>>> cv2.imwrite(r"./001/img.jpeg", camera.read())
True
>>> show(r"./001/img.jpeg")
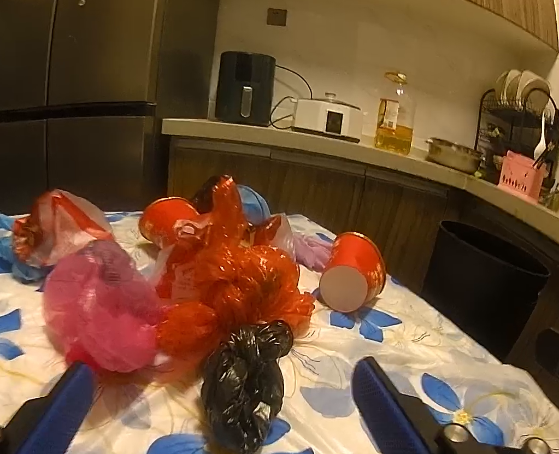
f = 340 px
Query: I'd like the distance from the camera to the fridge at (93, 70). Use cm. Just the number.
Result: 80.9
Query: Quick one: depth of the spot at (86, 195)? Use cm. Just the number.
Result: 92.8
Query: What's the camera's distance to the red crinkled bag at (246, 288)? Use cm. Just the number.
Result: 21.9
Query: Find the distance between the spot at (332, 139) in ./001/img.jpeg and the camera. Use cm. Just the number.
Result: 97.7
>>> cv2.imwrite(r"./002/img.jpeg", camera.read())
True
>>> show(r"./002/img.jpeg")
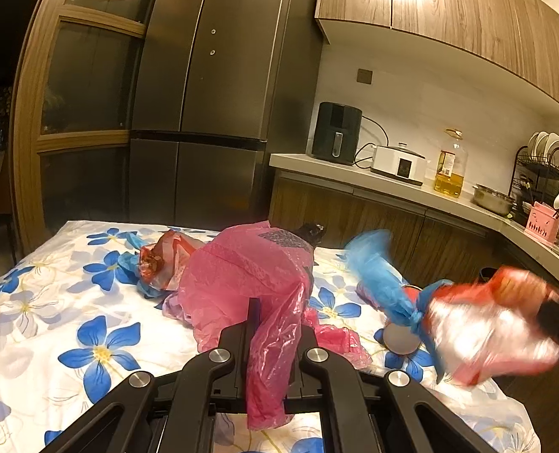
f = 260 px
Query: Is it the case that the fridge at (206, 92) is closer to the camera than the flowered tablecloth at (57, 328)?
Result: no
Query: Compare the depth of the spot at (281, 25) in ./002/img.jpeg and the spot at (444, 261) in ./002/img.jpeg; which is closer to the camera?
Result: spot at (281, 25) in ./002/img.jpeg
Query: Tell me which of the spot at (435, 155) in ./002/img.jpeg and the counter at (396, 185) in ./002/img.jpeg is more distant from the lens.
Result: spot at (435, 155) in ./002/img.jpeg
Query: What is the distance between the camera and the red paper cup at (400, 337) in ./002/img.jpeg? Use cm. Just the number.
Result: 27.5
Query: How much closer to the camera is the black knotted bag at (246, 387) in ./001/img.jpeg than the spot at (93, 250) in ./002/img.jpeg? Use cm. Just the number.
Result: 19.5
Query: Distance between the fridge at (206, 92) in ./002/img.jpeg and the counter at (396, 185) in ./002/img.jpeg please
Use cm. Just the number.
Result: 79.6
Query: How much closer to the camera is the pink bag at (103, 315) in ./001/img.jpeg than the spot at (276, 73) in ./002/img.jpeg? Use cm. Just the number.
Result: 69.8
